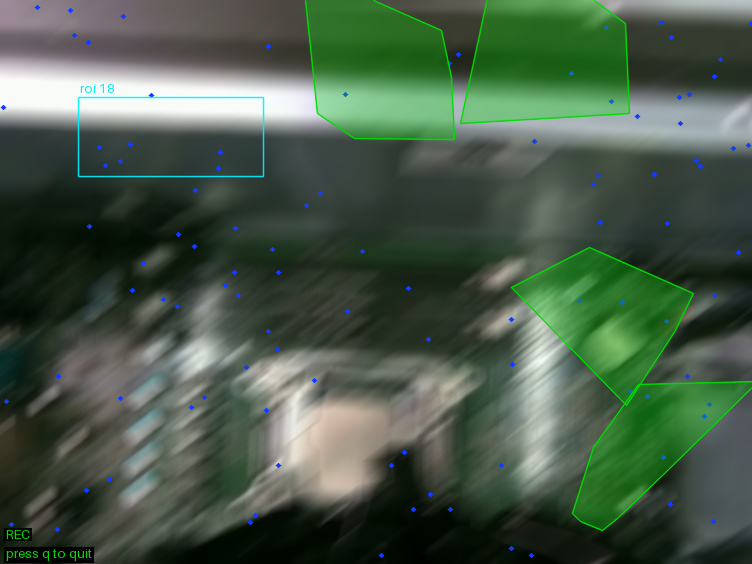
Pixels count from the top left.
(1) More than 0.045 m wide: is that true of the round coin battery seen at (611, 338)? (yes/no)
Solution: No
